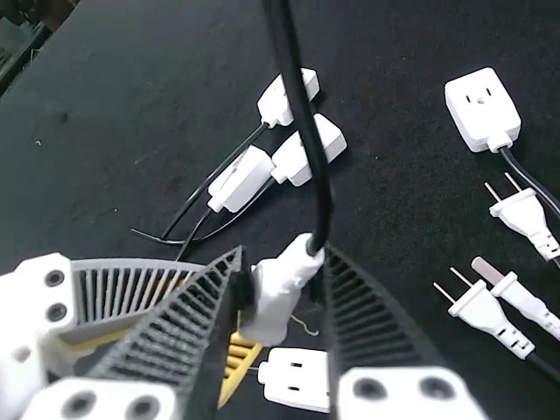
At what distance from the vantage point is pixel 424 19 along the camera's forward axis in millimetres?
312

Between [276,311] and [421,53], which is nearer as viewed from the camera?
[276,311]

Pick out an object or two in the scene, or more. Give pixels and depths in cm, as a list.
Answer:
- white two-prong plug (276, 294): 11.1 cm
- white outlet socket (297, 377): 20.9 cm

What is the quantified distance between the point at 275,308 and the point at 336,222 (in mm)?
156

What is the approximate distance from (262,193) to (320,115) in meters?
0.071

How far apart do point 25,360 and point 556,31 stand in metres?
0.337

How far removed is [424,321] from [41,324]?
0.597 ft

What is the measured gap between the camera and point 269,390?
0.697ft

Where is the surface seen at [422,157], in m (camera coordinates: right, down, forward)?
(0.096, -0.032, 0.260)

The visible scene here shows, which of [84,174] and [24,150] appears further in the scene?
[24,150]

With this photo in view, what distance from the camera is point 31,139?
0.464 metres

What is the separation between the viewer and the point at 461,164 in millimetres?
247

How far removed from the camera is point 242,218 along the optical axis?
29.5cm

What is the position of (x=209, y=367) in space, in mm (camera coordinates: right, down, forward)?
(-14, 36, 88)

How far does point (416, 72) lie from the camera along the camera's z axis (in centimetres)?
29.2

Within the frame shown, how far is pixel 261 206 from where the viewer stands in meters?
0.292

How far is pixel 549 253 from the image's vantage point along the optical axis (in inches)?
7.99

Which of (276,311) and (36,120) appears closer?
(276,311)
